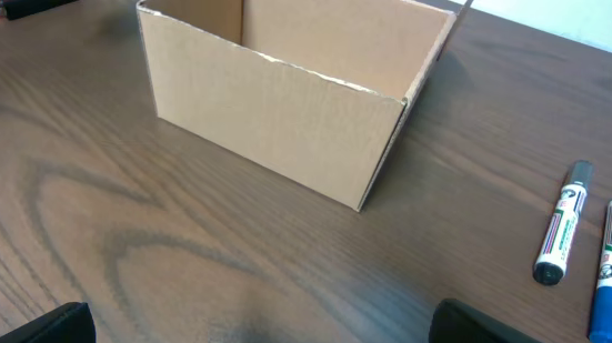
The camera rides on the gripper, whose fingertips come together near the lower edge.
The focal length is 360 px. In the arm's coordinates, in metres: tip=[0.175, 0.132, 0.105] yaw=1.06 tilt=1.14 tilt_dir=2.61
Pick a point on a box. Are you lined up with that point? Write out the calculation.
Box: at (289, 74)
Where the gripper would land if it went straight down: below the picture
Gap right in the picture ≈ 0.019 m
Gap up in the picture ≈ 0.160 m
Picture right, in the arm's axes = (cos(yaw), sin(yaw)) = (cos(1.06), sin(1.06)) = (0.489, 0.872)
Picture up, in the arm's axes = (-sin(yaw), cos(yaw)) = (-0.872, 0.489)
Move = gap right × picture right + gap up × picture up = 0.019 × (0.489, 0.872) + 0.160 × (-0.872, 0.489) = (-0.130, 0.095) m
New position = tip + move = (0.175, 0.132) + (-0.130, 0.095) = (0.045, 0.227) m
Length of the move = √((-0.130)² + 0.095²) = 0.161 m
Lined up (within 0.02 m)? 0.161 ≥ 0.02, so no
